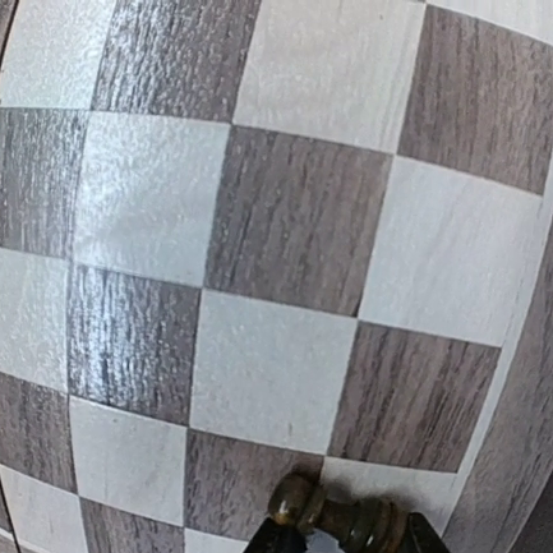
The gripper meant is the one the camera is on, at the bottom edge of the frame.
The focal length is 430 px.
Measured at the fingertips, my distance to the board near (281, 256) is 2.6 inches.
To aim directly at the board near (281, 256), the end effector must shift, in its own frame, up.
